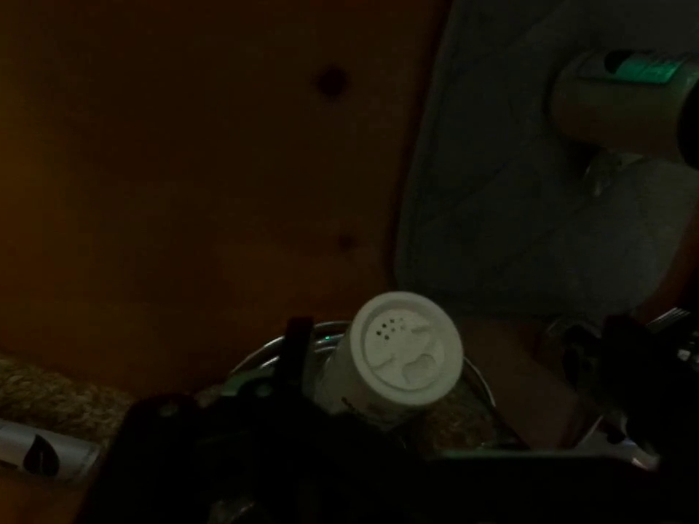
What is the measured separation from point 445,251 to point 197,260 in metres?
0.13

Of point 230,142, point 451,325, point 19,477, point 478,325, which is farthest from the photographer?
point 478,325

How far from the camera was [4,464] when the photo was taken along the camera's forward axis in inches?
8.07

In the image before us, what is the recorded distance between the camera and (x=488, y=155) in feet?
0.88

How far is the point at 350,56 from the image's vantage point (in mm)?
230

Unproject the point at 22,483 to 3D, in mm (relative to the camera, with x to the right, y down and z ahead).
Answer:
(-155, 105, 256)

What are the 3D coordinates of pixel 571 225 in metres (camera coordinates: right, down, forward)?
(0.128, -0.021, 0.305)

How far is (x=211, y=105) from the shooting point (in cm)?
21.8

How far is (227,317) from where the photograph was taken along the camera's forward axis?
0.852ft

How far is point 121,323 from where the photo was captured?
241mm

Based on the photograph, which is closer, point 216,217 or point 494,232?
point 216,217

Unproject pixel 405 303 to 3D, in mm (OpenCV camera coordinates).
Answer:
(20, 15, 189)

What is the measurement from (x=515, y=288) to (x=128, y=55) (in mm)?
229

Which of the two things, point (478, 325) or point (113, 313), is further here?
point (478, 325)

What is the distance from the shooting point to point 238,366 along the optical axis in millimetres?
264

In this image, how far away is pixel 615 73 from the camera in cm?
23.3

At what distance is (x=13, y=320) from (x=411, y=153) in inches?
7.45

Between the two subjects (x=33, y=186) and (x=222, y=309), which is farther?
(x=222, y=309)

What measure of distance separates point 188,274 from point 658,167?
0.893 feet

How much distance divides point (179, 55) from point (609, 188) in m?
0.24

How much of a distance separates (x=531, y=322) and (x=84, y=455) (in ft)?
0.83

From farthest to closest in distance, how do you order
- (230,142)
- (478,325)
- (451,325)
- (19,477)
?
(478,325) → (19,477) → (230,142) → (451,325)

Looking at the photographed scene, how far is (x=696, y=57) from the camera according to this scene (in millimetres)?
209
